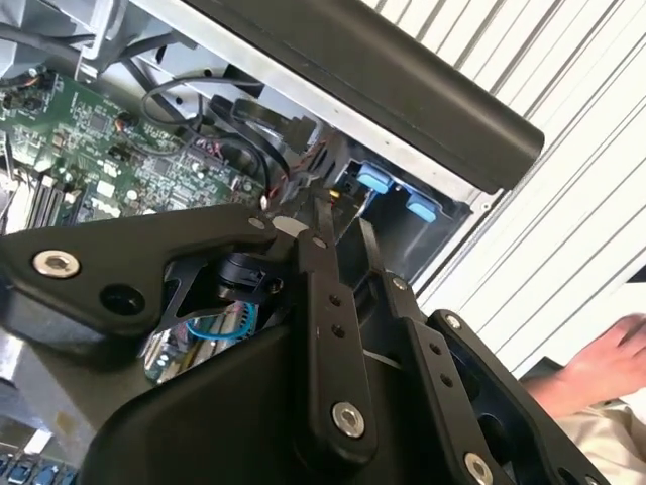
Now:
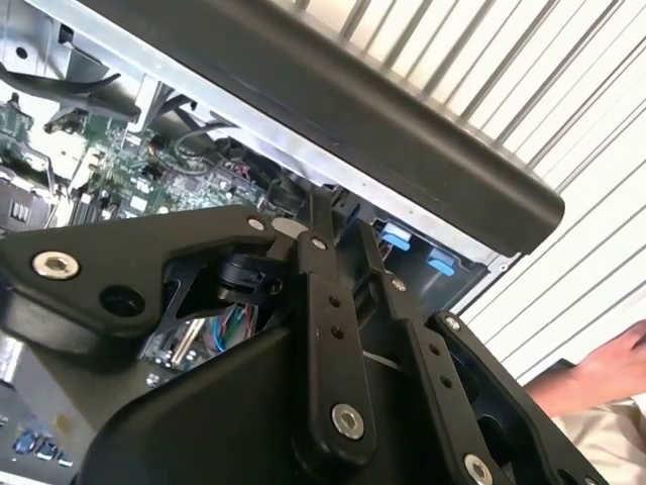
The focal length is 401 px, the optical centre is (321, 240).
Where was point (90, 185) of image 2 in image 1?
[53, 170]
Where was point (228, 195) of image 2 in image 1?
[200, 176]
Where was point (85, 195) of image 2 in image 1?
[46, 178]
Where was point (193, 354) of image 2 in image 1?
[164, 358]
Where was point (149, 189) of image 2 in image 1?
[117, 172]
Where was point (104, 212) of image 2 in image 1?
[67, 196]
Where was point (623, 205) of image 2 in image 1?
[600, 182]
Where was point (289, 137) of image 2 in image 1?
[254, 58]
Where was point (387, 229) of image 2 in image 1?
[362, 171]
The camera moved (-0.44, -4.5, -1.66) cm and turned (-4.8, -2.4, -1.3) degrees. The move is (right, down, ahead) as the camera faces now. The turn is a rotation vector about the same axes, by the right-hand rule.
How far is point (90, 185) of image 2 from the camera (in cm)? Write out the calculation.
Same point in image 1: (53, 170)
Lens distortion: small
Without the rotation = (53, 170) rotated by (4.8, 2.4, 1.3) degrees = (74, 131)
Disparity in y = 131 - 185 = -54 px
Pixels from centre = 131 - 240 = -109 px
Depth = (focal length * move down - pixels from centre * move ahead) / disparity = (401 * (-4.5) - (-109) * (-1.66)) / (-54) = (-1804.5 - 180.94) / (-54) = -1985.44 / (-54) = 36.8 cm
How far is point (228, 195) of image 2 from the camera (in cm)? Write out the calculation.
Same point in image 1: (200, 176)
Lens distortion: small
Without the rotation = (200, 176) rotated by (4.8, 2.4, 1.3) degrees = (218, 139)
Disparity in y = 139 - 195 = -56 px
Pixels from centre = 139 - 240 = -101 px
Depth = (focal length * move down - pixels from centre * move ahead) / disparity = (401 * (-4.5) - (-101) * (-1.66)) / (-56) = (-1804.5 - 167.66) / (-56) = -1972.16 / (-56) = 35.2 cm
